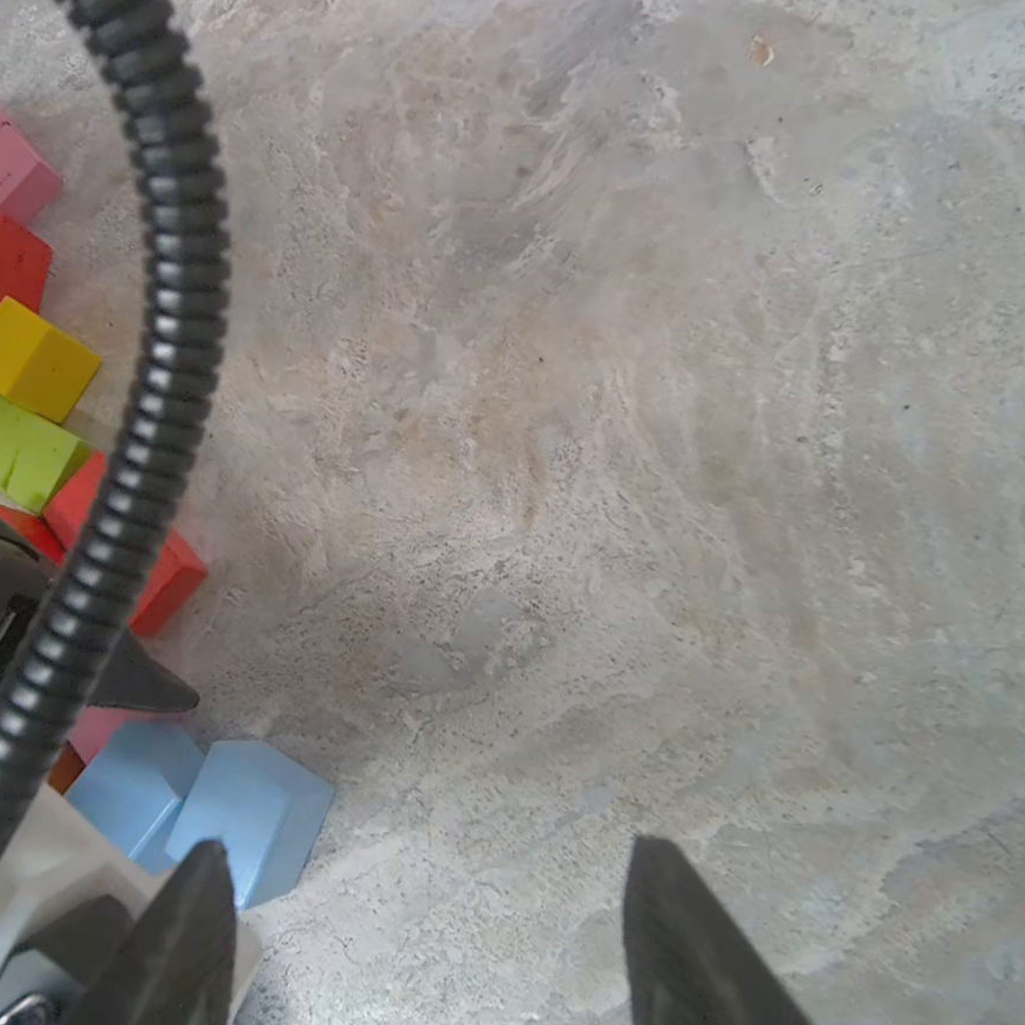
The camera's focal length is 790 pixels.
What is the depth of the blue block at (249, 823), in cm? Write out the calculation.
Real size ≈ 3.8 cm
Edges: (189, 794), (308, 853)
Size in pixels = √((308 − 189)² + (853 − 794)²) = 133 px
Distance from the camera = focal length × real size / size in pixels = 790 × 3.8 / 133 = 22.6 cm
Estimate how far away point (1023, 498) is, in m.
0.211
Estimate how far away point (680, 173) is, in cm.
27.1
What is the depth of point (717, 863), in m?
0.206
